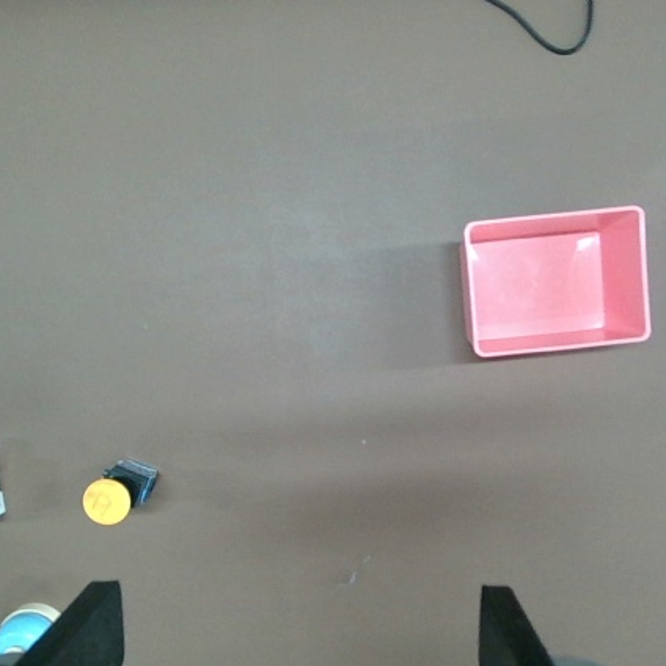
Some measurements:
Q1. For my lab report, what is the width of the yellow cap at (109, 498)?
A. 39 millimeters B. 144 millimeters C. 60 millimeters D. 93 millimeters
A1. A. 39 millimeters

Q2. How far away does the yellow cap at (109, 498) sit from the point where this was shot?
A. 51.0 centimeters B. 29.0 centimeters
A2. A. 51.0 centimeters

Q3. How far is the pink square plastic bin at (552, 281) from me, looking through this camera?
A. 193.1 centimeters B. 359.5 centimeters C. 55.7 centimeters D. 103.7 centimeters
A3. C. 55.7 centimeters

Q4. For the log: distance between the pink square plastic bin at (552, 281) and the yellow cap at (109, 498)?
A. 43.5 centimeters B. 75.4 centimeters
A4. A. 43.5 centimeters

